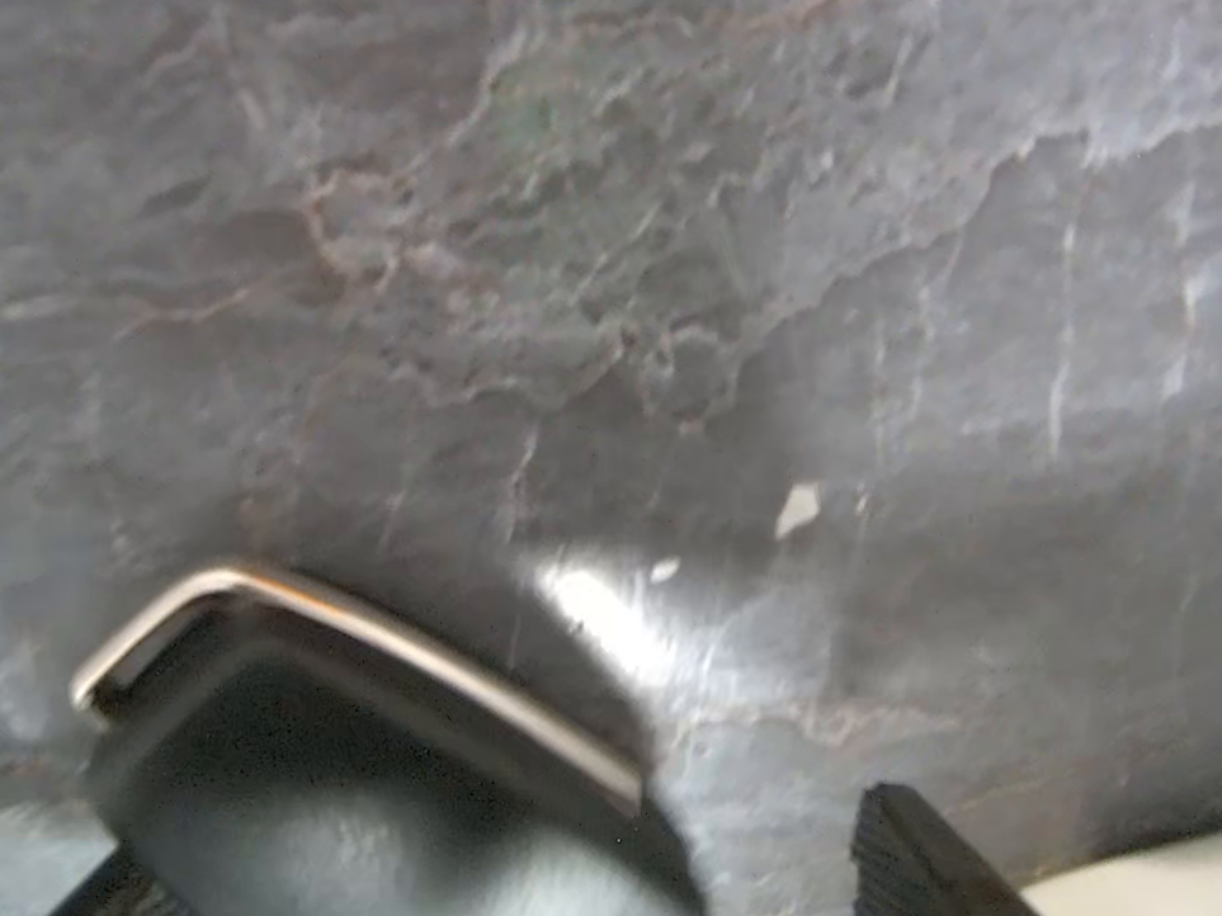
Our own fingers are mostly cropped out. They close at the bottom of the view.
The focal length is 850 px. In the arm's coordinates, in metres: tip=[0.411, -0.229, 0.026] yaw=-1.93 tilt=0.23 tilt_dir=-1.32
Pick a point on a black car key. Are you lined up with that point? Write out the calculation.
Black car key: at (382, 817)
Spot straight below the gripper: (537, 851)
Error right in the image: about -0.016 m
Error up in the image: about 0.014 m
Image right, in the arm's axes = (cos(yaw), sin(yaw)) = (cos(-1.93), sin(-1.93)) = (-0.352, -0.936)
Image up, in the arm's axes = (-sin(yaw), cos(yaw)) = (0.936, -0.352)
Move = error right * image right + error up * image up = -0.016 * (-0.352, -0.936) + 0.014 * (0.936, -0.352) = (0.019, 0.010) m
Goal = tip + move = (0.411, -0.229) + (0.019, 0.010) = (0.430, -0.219) m
Length of the move = sqrt(0.019^2 + 0.010^2) = 0.021 m
Lined up (within 0.02 m)? 0.021 >= 0.02, so no
